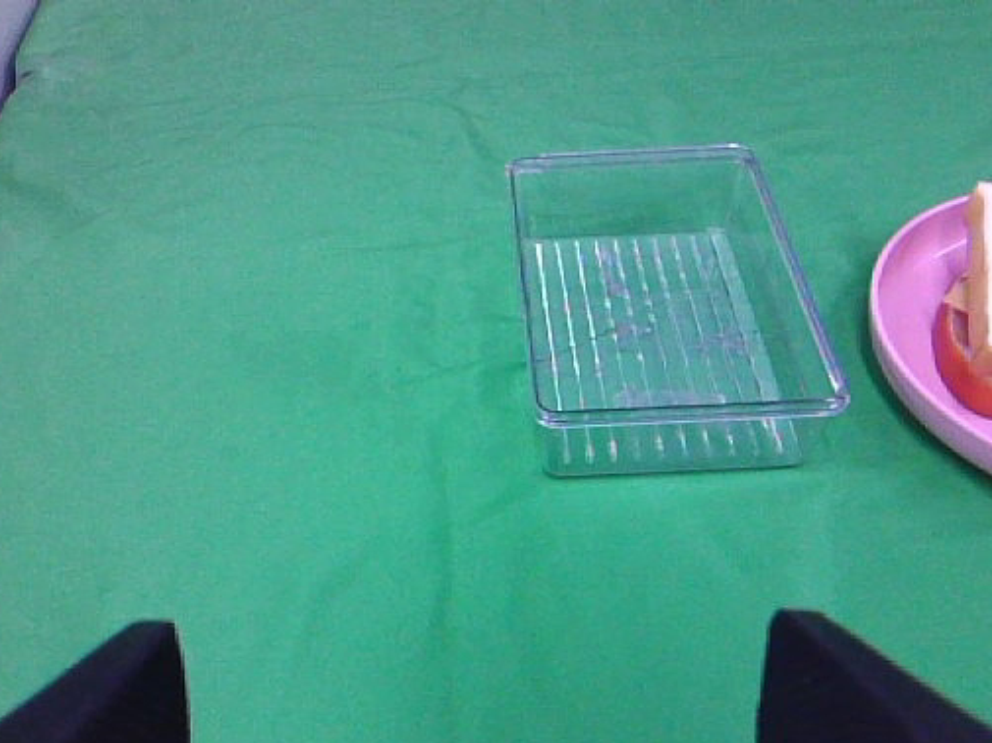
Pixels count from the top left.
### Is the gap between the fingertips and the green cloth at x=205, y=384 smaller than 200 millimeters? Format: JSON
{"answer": false}

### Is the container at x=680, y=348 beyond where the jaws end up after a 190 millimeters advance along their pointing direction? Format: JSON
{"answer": true}

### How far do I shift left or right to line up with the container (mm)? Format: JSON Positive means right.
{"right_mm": 114}

